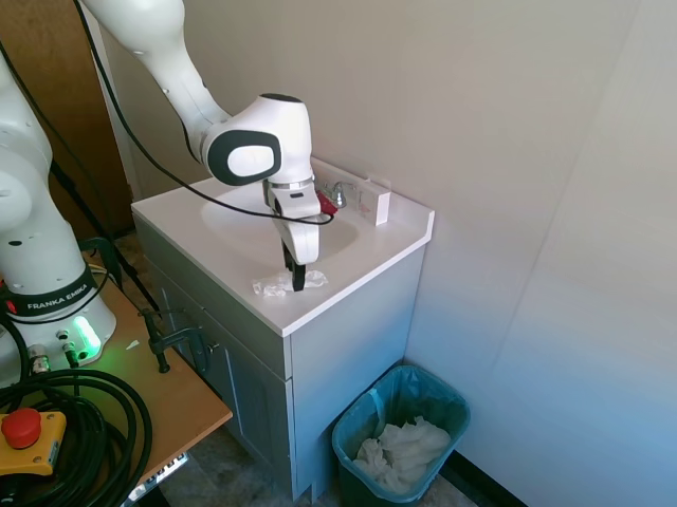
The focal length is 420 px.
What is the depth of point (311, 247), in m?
0.678
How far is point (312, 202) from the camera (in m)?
0.666
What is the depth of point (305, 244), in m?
0.672
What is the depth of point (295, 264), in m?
0.743
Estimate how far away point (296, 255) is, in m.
0.675
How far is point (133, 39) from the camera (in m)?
0.505
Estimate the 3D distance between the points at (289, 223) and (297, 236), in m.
0.024
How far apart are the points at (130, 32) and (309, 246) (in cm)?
36.9
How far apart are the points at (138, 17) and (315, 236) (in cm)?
36.7
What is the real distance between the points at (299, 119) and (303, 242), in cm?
19.0
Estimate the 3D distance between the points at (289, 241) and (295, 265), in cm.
5.4
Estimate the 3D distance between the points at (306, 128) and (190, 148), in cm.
19.8
